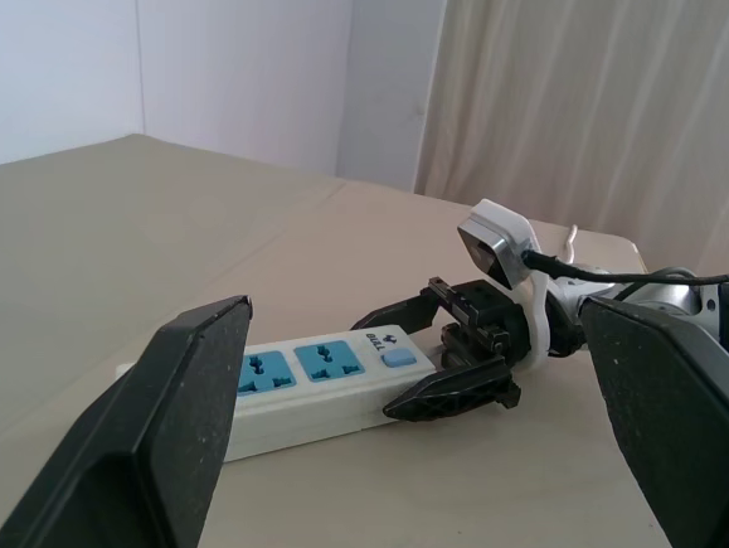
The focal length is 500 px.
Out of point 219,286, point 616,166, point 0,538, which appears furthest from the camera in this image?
point 616,166

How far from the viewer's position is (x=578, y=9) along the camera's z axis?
134.1 cm

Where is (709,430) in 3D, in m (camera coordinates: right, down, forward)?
(0.045, 0.021, 0.064)

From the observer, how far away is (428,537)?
0.242 meters

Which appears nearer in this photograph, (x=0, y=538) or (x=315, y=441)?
(x=0, y=538)

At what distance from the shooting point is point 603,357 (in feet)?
0.307

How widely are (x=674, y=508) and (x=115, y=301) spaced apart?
40.5cm

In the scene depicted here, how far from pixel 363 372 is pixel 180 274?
23.2 cm

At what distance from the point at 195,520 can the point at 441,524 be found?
208mm

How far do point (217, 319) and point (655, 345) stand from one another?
71mm

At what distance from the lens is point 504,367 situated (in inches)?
11.89

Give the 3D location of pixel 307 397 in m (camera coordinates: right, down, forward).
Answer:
(-0.031, 0.069, 0.275)

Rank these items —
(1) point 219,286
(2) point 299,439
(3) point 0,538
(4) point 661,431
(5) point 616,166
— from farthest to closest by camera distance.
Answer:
(5) point 616,166, (1) point 219,286, (2) point 299,439, (4) point 661,431, (3) point 0,538

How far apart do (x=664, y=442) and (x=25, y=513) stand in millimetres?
85

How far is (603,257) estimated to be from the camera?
62.9cm

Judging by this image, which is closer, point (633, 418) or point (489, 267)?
point (633, 418)

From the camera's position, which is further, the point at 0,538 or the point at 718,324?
the point at 718,324

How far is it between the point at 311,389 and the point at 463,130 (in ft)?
4.720

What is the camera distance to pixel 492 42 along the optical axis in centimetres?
144.0

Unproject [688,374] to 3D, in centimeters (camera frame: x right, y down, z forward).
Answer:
(4.5, 1.4, 6.8)

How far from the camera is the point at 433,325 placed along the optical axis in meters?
0.406

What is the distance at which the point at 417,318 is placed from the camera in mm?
364

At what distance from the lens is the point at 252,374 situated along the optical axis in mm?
285
